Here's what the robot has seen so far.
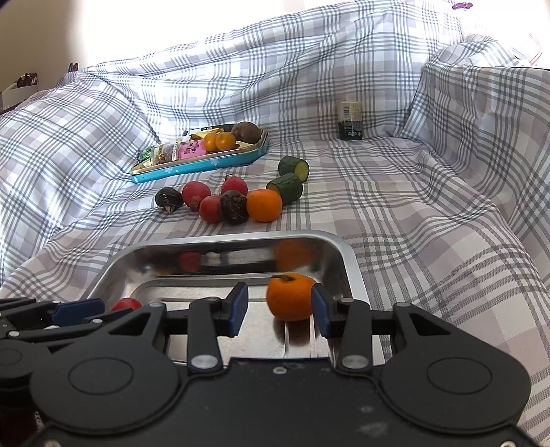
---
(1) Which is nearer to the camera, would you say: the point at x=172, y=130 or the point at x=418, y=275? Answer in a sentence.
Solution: Of the point at x=172, y=130 and the point at x=418, y=275, nearest the camera position is the point at x=418, y=275.
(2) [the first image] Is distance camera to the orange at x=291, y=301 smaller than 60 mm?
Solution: No
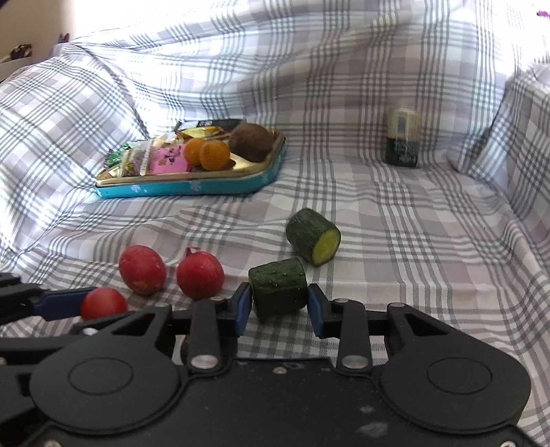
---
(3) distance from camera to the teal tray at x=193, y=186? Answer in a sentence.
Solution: Looking through the camera, the teal tray at x=193, y=186 is about 296 mm away.
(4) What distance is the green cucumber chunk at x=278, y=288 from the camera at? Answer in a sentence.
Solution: From the lens, the green cucumber chunk at x=278, y=288 is about 131 mm away.
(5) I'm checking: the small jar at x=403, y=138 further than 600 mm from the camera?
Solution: No
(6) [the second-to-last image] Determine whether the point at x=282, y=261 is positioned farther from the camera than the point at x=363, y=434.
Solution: Yes
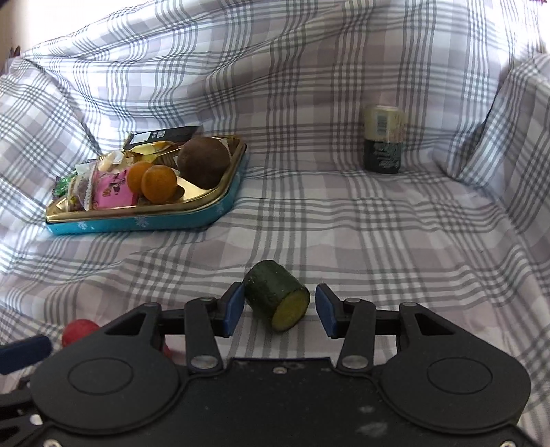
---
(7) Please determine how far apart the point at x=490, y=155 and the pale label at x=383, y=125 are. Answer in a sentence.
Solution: Measured in 3D, the distance from the point at x=490, y=155 to the pale label at x=383, y=125 is 159 mm.
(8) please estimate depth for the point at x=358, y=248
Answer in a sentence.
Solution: The camera is separated from the point at x=358, y=248 by 216 mm.
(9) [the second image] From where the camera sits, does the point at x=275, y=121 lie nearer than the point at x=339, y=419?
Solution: No
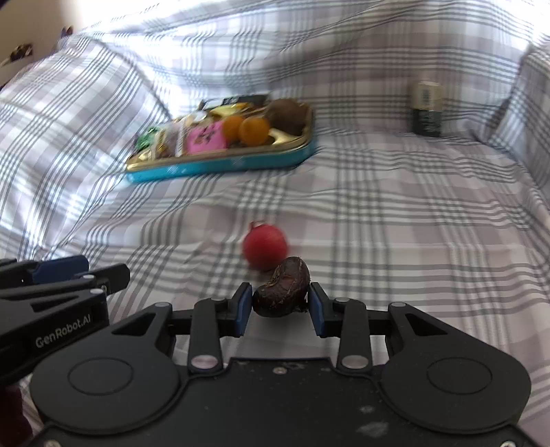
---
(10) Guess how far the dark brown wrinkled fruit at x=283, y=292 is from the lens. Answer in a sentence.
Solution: From the lens, the dark brown wrinkled fruit at x=283, y=292 is about 126 mm away.
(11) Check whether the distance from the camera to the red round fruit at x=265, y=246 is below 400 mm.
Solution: Yes
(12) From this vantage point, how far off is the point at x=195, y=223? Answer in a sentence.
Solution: In this image, the depth of the point at x=195, y=223 is roughly 242 mm.
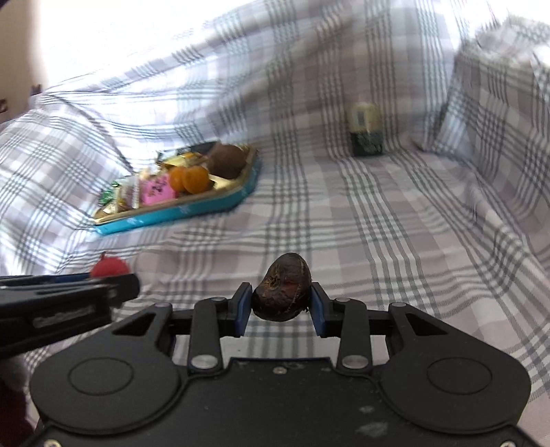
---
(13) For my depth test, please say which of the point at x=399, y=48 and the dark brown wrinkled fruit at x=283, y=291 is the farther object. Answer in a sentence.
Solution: For the point at x=399, y=48 versus the dark brown wrinkled fruit at x=283, y=291, the deeper object is the point at x=399, y=48.
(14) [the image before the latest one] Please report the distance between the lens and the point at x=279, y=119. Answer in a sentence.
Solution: The distance between the lens and the point at x=279, y=119 is 313 mm.
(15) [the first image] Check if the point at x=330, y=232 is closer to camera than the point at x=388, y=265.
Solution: No
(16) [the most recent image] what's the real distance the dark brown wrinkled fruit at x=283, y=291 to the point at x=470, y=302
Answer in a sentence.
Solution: The straight-line distance between the dark brown wrinkled fruit at x=283, y=291 and the point at x=470, y=302 is 148 mm.
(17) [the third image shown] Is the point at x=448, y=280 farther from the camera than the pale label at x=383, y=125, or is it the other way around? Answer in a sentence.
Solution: Given the point at x=448, y=280 and the pale label at x=383, y=125, the farther one from the lens is the pale label at x=383, y=125.
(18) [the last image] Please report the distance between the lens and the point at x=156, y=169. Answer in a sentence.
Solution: In camera coordinates, the point at x=156, y=169 has a depth of 423 mm.
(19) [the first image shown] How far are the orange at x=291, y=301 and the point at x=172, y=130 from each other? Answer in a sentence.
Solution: The real-world distance between the orange at x=291, y=301 and the point at x=172, y=130 is approximately 639 mm.
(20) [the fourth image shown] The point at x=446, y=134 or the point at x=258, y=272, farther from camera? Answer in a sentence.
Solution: Seen from the camera, of the point at x=446, y=134 and the point at x=258, y=272 the further one is the point at x=446, y=134.
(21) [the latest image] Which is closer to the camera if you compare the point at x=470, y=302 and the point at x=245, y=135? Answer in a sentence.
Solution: Between the point at x=470, y=302 and the point at x=245, y=135, the one that comes first in depth is the point at x=470, y=302.
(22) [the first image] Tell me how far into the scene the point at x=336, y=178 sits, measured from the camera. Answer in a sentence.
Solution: Relative to the camera, the point at x=336, y=178 sits at a depth of 362 mm.
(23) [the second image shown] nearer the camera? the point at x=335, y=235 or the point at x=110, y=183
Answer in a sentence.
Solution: Measured from the camera, the closer of the point at x=335, y=235 and the point at x=110, y=183 is the point at x=335, y=235.
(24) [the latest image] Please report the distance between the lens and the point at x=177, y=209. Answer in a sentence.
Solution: The point at x=177, y=209 is at a depth of 330 mm.
